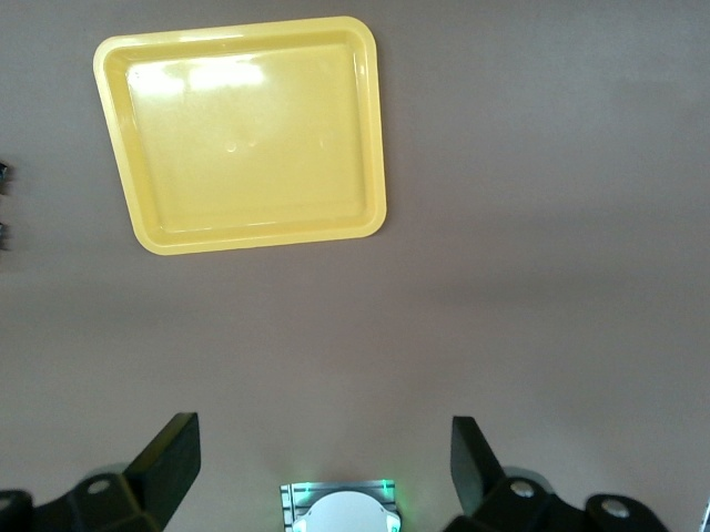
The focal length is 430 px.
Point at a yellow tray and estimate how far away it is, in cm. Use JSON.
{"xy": [243, 133], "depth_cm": 55.7}
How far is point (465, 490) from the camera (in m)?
0.128
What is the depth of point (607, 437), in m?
0.731
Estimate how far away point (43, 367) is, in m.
0.652
